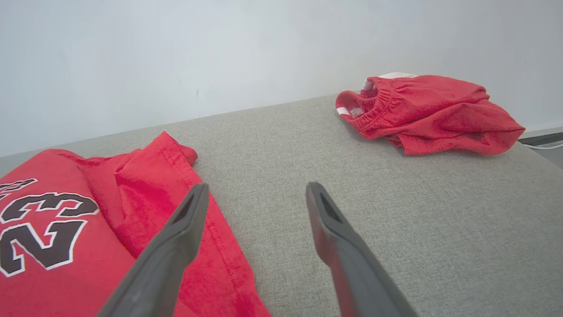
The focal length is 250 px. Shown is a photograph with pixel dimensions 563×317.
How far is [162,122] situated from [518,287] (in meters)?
0.652

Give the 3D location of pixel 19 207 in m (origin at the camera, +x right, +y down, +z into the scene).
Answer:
(-0.226, 0.041, 0.187)

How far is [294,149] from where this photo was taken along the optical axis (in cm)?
29.8

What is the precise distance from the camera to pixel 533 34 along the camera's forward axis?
0.595 meters

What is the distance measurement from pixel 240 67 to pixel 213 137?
27.2 centimetres

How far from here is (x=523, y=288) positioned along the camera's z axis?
0.153 metres

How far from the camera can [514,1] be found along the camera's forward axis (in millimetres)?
557

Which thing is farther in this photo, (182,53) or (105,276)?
(182,53)

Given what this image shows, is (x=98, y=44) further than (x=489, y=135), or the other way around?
(x=98, y=44)

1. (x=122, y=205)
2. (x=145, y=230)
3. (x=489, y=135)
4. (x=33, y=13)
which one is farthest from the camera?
(x=33, y=13)

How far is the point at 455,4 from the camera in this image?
1.803 feet

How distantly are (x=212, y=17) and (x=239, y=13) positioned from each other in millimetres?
55

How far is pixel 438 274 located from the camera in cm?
16.5

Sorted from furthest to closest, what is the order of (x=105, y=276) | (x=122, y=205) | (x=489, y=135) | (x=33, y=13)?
(x=33, y=13)
(x=489, y=135)
(x=122, y=205)
(x=105, y=276)

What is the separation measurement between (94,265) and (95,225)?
0.039m

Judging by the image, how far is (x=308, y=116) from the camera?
0.371 m

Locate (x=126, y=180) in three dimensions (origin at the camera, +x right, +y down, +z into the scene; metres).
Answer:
(-0.157, 0.022, 0.237)

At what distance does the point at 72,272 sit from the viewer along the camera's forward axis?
15.0cm

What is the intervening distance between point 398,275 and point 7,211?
0.318 meters

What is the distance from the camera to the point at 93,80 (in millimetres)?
533

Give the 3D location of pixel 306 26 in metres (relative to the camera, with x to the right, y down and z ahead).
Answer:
(0.051, -0.272, 0.539)

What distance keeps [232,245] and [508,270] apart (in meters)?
0.194

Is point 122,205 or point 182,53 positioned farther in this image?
point 182,53
